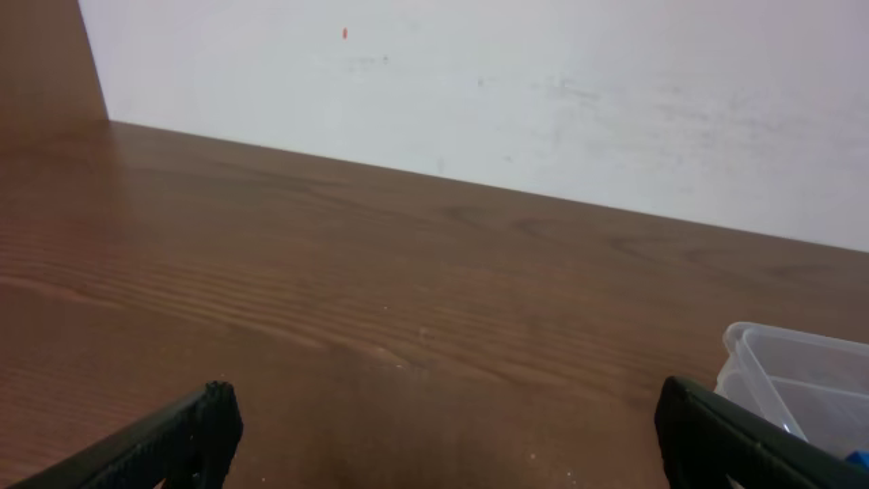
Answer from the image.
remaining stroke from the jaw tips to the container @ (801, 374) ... 13 centimetres
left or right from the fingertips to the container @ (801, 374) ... right
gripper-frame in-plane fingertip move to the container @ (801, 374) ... right by 21 centimetres / down by 11 centimetres
